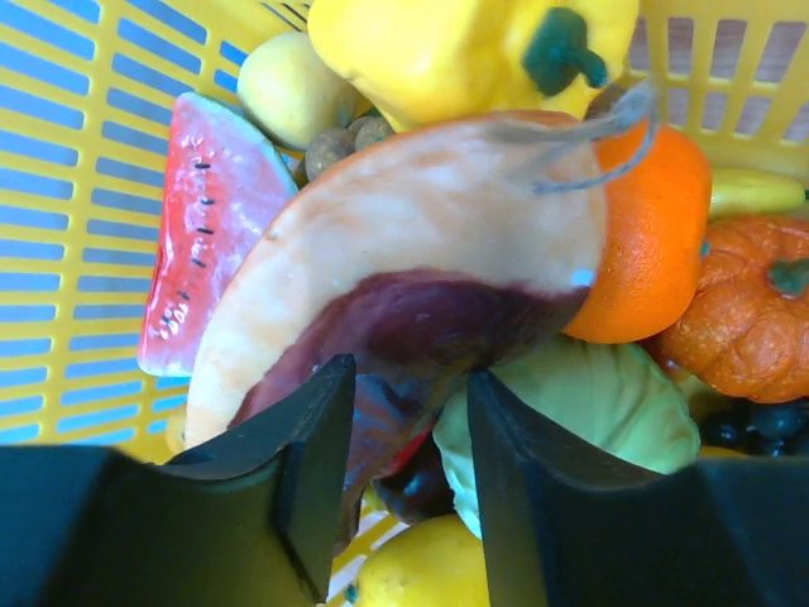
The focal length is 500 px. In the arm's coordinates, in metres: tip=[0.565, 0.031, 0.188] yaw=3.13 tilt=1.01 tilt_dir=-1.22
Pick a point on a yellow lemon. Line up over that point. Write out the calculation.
Yellow lemon: pixel (431, 565)
Spot straight below the gripper: (409, 369)
Gap right in the picture: about -0.014 m, after correcting for the viewing angle (in raw pixels, the point is right of the landing spot)
Gap up in the picture: about -0.080 m
Picture right, in the arm's axes = (cos(yaw), sin(yaw)) = (cos(3.13), sin(3.13)) = (-1.000, 0.012)
Picture up, in the arm's axes = (-sin(yaw), cos(yaw)) = (-0.012, -1.000)
Move = gap right * picture right + gap up * picture up = -0.014 * (-1.000, 0.012) + (-0.080) * (-0.012, -1.000) = (0.015, 0.080) m
Goal = tip + move = (0.565, 0.031) + (0.015, 0.080) = (0.580, 0.111) m
Distance to move = sqrt(0.015^2 + 0.080^2) = 0.081 m
Lined up before the move (within 0.02 m)? 0.081 >= 0.02, so no
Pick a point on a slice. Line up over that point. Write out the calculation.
Slice: pixel (229, 182)
Spot straight below the gripper: (409, 369)
Gap right in the picture: about -0.137 m
Gap up in the picture: about 0.086 m
Picture right, in the arm's axes = (cos(yaw), sin(yaw)) = (cos(3.13), sin(3.13)) = (-1.000, 0.012)
Picture up, in the arm's axes = (-sin(yaw), cos(yaw)) = (-0.012, -1.000)
Move = gap right * picture right + gap up * picture up = -0.137 * (-1.000, 0.012) + 0.086 * (-0.012, -1.000) = (0.136, -0.088) m
Goal = tip + move = (0.565, 0.031) + (0.136, -0.088) = (0.701, -0.057) m
Distance to move = sqrt(0.136^2 + (-0.088)^2) = 0.162 m
Lined up before the move (within 0.02 m)? 0.162 >= 0.02, so no
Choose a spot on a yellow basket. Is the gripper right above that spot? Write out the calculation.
Yellow basket: pixel (94, 72)
Spot straight below the gripper: (409, 369)
Gap right in the picture: about -0.164 m
Gap up in the picture: about 0.127 m
Picture right, in the arm's axes = (cos(yaw), sin(yaw)) = (cos(3.13), sin(3.13)) = (-1.000, 0.012)
Picture up, in the arm's axes = (-sin(yaw), cos(yaw)) = (-0.012, -1.000)
Move = gap right * picture right + gap up * picture up = -0.164 * (-1.000, 0.012) + 0.127 * (-0.012, -1.000) = (0.162, -0.129) m
Goal = tip + move = (0.565, 0.031) + (0.162, -0.129) = (0.727, -0.098) m
Distance to move = sqrt(0.162^2 + (-0.129)^2) = 0.207 m
Lined up (within 0.02 m)? 0.207 >= 0.02, so no
